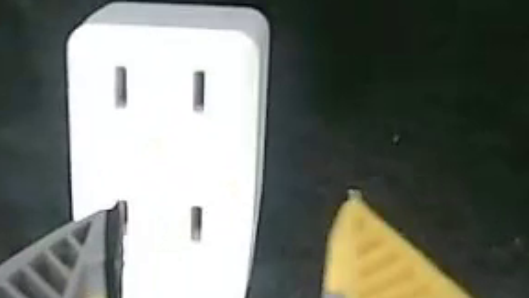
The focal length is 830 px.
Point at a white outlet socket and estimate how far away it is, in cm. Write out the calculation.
Location: (168, 80)
Edge pixels: (72, 168), (261, 168)
Size in pixels = 261 - 72 = 189 px
Real size ≈ 2.9 cm
Depth = focal length × real size / size in pixels = 830 × 2.9 / 189 = 12.7 cm
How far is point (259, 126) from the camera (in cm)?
13.0
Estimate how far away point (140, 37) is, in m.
0.123
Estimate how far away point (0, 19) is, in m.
0.151
